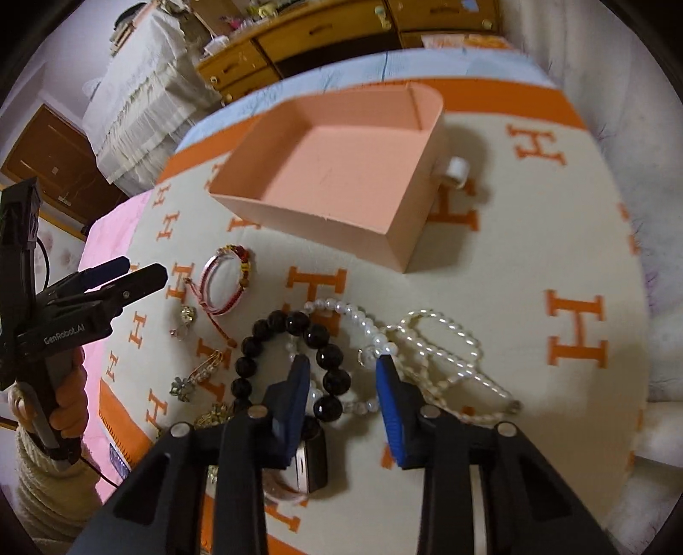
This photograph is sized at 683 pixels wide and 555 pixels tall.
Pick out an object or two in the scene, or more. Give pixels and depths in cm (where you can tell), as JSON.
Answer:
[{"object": "pearl strand", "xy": [435, 333]}, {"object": "black bead bracelet", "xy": [295, 322]}, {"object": "smartwatch", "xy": [311, 460], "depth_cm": 12.3}]

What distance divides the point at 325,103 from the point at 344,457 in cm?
28.2

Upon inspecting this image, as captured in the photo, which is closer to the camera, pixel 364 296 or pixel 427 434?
pixel 427 434

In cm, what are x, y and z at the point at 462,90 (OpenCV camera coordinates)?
(12.2, -20.8, 18.6)

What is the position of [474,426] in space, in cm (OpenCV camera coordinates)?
(4.3, 4.4, 7.0)

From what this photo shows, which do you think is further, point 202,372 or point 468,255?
point 202,372

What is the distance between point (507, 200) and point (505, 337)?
9.2cm

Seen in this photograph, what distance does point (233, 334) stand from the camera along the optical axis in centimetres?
19.3

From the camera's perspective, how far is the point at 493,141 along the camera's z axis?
0.158 metres

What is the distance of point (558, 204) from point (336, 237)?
0.517 ft

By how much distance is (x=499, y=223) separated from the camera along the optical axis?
0.464ft

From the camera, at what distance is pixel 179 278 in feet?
0.806

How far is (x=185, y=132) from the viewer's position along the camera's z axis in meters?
0.976

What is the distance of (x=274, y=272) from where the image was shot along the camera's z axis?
0.638 feet

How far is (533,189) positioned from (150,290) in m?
0.274

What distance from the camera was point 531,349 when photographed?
4.52 inches

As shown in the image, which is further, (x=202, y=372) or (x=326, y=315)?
(x=202, y=372)

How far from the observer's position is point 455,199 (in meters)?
0.158
